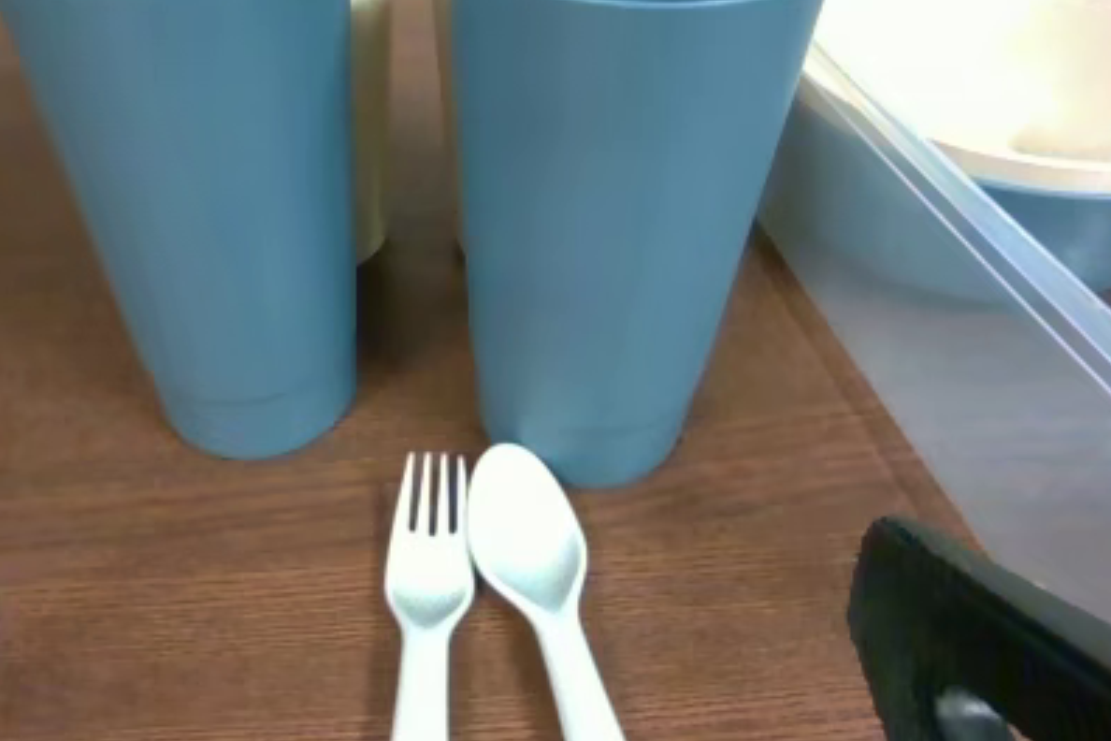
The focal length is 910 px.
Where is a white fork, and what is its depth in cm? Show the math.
Pixel: (427, 551)
Edges: (388, 603), (469, 603)
Size in pixels = 469 − 388 = 81 px
Real size ≈ 2.3 cm
Depth = focal length × real size ÷ size in pixels = 910 × 2.3 ÷ 81 = 25.8 cm
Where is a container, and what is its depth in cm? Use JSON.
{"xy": [1106, 414], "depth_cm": 20.6}
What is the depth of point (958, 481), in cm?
27.5
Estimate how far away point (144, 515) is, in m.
0.288
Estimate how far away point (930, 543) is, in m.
0.084
